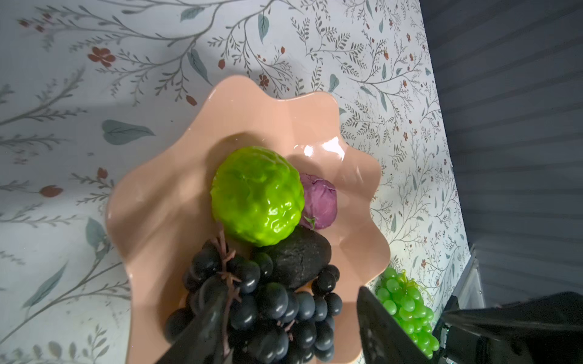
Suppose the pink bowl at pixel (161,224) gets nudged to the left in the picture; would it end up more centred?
no
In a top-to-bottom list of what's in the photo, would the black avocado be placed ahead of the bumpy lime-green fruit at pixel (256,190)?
no
